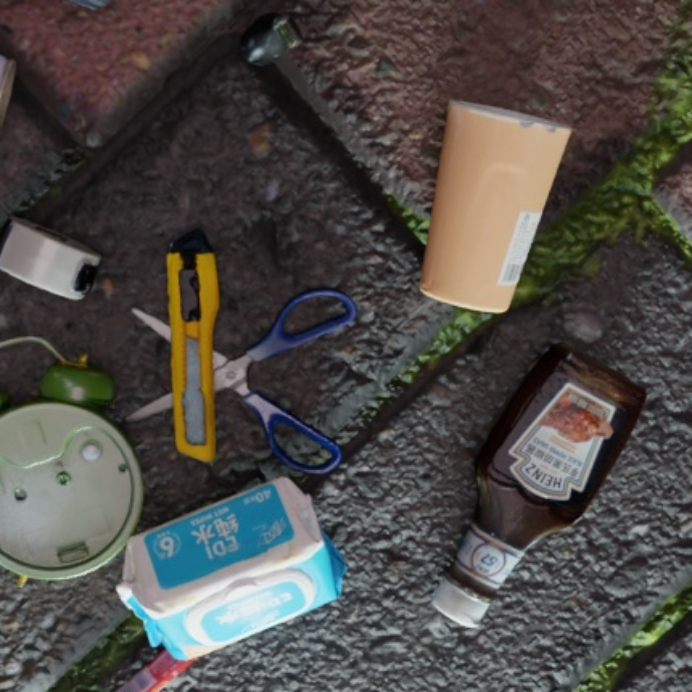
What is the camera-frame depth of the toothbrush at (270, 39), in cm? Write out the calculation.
Opposite edges: (240, 42), (301, 42)
Actual span across the line of sight ≈ 3.4 cm
Span in the image = 301 − 240 = 61 px
Focal length ≈ 1480 px
Depth = focal length × actual span ÷ span in the image = 1480 × 3.4 ÷ 61 = 82.5 cm
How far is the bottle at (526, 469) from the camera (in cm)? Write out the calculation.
Opposite edges: (601, 364), (447, 618)
Actual span across the line of sight ≈ 19.7 cm
Span in the image = √((601 − 447)² + (618 − 364)²) = 297 px
Depth = focal length × actual span ÷ span in the image = 1480 × 19.7 ÷ 297 = 98.2 cm
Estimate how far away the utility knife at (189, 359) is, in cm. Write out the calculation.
Opposite edges: (192, 229), (192, 458)
Actual span across the line of sight ≈ 14.8 cm
Span in the image = 458 − 229 = 229 px
Depth = focal length × actual span ÷ span in the image = 1480 × 14.8 ÷ 229 = 95.7 cm
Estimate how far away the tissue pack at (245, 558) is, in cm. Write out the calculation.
Opposite edges: (122, 603), (318, 521)
Actual span across the line of sight ≈ 13.7 cm
Span in the image = √((318 − 122)² + (603 − 521)²) = 212 px
Depth = focal length × actual span ÷ span in the image = 1480 × 13.7 ÷ 212 = 95.6 cm
